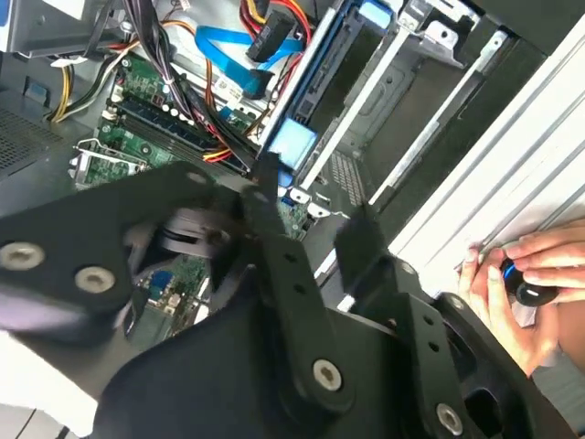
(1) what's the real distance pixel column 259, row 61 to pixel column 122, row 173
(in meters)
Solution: Looks like 0.276 meters.
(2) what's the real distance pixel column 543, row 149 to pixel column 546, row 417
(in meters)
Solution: Looks like 0.372 meters.
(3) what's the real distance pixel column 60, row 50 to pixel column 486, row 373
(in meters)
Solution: Looks like 0.291 meters.
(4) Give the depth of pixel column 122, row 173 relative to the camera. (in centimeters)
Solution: Around 39.2 centimeters.
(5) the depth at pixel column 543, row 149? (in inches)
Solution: 14.6 inches, roughly.
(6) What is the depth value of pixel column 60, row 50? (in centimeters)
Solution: Estimated at 23.7 centimeters.
